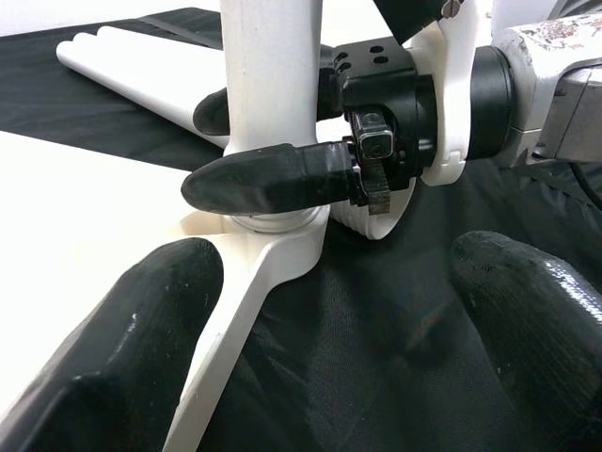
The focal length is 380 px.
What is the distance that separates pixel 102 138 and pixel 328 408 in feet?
0.83

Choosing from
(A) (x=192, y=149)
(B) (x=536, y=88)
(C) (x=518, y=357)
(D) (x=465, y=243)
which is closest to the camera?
(C) (x=518, y=357)

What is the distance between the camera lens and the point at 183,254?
8.2 cm

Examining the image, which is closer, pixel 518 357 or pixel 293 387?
pixel 518 357

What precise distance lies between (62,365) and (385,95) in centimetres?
13.2

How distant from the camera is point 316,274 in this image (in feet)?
0.68

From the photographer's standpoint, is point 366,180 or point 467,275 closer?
point 467,275

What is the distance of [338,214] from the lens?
0.728 ft

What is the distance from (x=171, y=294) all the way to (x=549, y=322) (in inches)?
2.57

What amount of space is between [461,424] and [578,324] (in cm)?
11.5

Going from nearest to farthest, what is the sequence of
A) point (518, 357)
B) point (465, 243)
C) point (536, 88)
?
point (518, 357) → point (465, 243) → point (536, 88)

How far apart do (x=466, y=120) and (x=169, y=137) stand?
227 mm

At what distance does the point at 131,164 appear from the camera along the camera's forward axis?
23.8cm

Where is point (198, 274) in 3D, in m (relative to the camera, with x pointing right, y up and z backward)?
(-0.023, -0.010, -0.083)

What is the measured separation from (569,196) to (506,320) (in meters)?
0.26

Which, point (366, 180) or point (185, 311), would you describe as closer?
point (185, 311)

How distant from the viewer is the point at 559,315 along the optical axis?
6.2 cm

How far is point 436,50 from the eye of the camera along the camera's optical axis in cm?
12.9

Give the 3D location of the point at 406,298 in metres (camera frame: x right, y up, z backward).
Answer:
(0.053, -0.038, -0.198)

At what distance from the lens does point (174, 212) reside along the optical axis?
20.1 centimetres

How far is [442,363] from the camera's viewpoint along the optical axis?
0.565 feet

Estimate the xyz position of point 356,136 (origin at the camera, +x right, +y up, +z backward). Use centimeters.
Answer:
(1.9, 3.3, -14.0)

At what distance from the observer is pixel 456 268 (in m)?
0.10
